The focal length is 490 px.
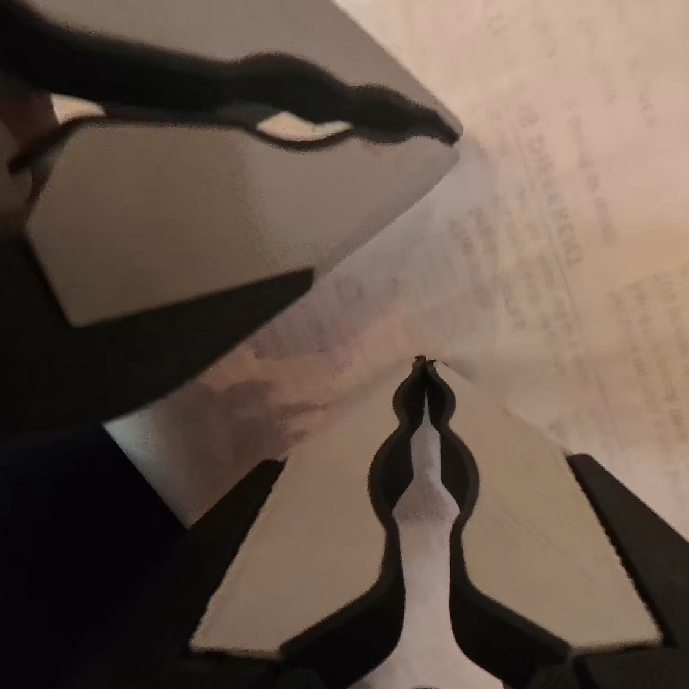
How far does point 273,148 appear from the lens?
92 mm

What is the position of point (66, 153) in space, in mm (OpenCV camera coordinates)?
(-35, -23, 76)

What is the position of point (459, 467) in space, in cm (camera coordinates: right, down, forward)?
(2.4, 2.6, 9.6)

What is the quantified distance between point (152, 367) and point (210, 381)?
0.10m

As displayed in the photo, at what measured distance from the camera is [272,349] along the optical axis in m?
0.17

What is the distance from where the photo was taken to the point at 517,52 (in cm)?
12.7

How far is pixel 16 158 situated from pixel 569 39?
116mm

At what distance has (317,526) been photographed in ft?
0.26

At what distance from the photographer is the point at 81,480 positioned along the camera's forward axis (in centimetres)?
20.1

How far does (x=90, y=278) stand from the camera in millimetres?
76

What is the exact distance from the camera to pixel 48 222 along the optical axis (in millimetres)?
74

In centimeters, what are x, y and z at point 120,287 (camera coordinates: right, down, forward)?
(-3.1, -0.7, 7.8)

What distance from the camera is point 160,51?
0.276 feet

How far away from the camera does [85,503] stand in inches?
7.78
